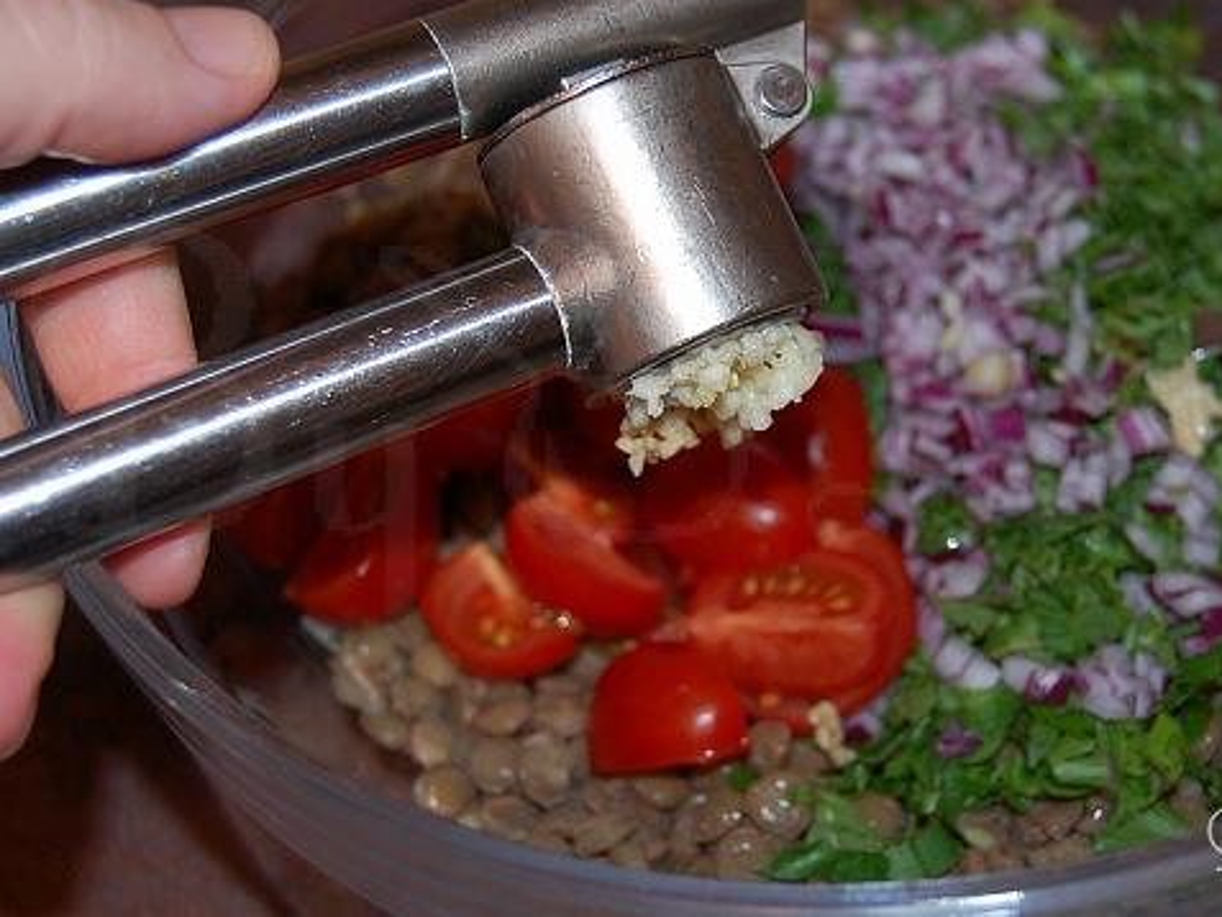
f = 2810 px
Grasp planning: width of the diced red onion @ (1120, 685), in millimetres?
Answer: 10 millimetres wide.
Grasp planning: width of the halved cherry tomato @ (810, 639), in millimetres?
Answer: 28 millimetres wide.
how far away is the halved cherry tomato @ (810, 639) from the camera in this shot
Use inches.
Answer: 15.2 inches, roughly.
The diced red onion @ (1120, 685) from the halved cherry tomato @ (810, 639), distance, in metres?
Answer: About 0.043 metres.
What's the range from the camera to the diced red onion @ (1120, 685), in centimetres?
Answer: Approximately 38.2 centimetres.
